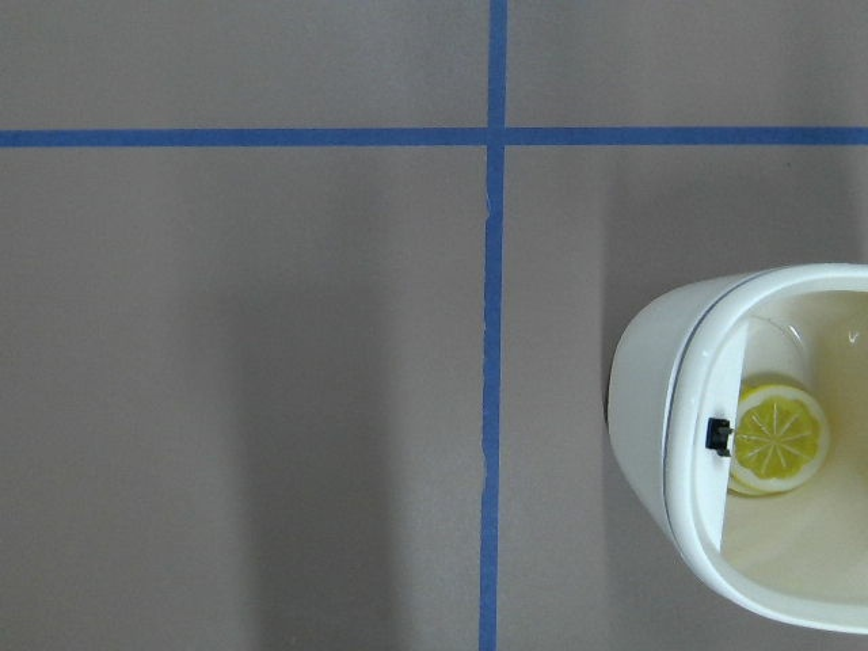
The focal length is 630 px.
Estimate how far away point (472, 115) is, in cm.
35.8
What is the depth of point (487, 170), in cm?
35.9
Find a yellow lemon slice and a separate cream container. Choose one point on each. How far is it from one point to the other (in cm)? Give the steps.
Yellow lemon slice: at (779, 437), depth ≈ 34.3 cm
Separate cream container: at (651, 408), depth ≈ 25.4 cm
Gap across the image ≈ 10.4 cm
Depth gap = 34.3 - 25.4 = 8.9 cm
Distance = √(gap across the image² + depth gap²) = √(10.4² + 8.9²) = 13.7 cm
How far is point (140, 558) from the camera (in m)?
0.377
